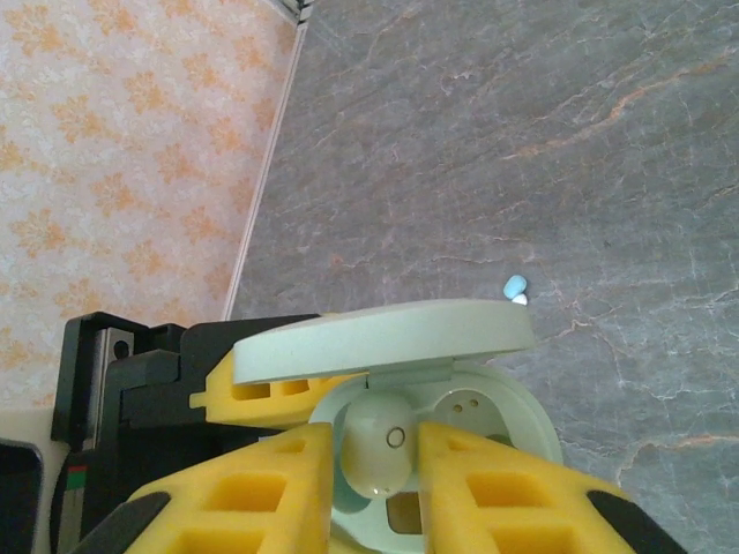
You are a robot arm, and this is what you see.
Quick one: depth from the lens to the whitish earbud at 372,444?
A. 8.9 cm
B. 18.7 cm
A
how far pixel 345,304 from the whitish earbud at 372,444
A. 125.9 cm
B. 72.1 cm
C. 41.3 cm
C
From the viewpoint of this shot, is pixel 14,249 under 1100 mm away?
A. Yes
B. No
A
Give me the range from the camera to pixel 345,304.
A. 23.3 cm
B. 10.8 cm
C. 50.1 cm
C
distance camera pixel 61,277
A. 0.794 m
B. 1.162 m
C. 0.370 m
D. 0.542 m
D
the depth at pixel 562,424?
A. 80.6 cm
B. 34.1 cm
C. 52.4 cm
B
